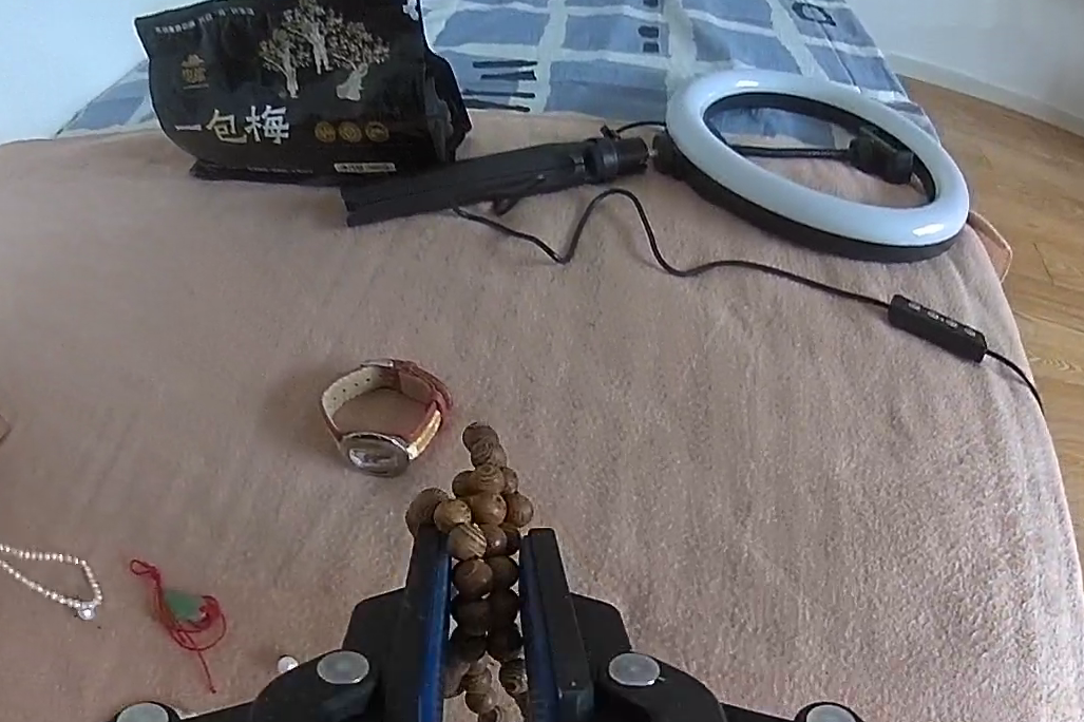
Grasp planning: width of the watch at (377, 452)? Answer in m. 0.058
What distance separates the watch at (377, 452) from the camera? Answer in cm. 29.5
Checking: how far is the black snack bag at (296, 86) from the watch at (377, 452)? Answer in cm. 27.0
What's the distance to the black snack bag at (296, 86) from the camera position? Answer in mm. 405
